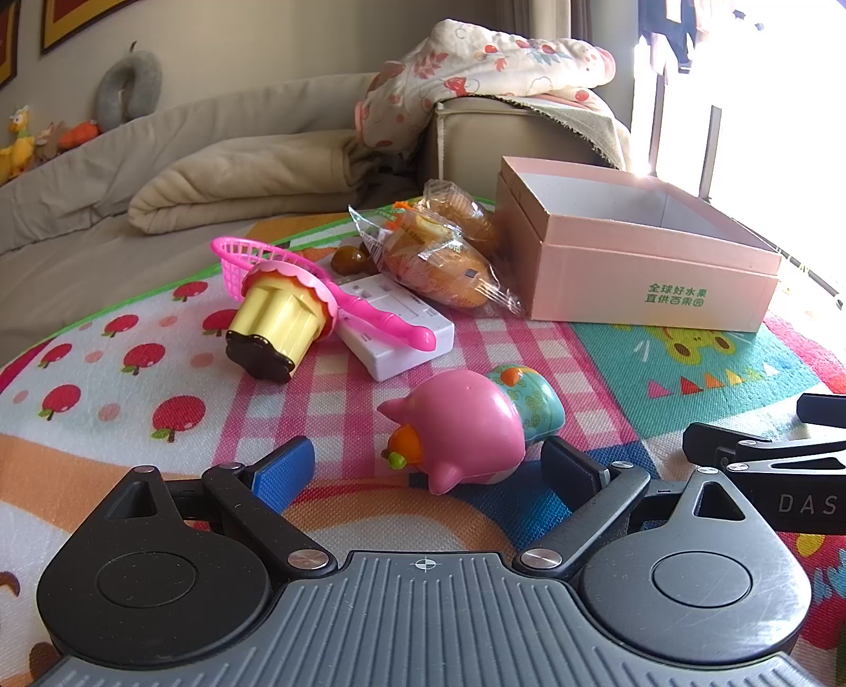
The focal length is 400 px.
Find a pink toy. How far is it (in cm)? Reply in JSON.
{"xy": [459, 430], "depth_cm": 12.4}
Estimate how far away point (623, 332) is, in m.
0.226
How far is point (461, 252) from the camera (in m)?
0.215
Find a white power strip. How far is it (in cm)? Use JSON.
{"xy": [386, 356], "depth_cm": 18.6}
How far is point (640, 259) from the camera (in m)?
0.204
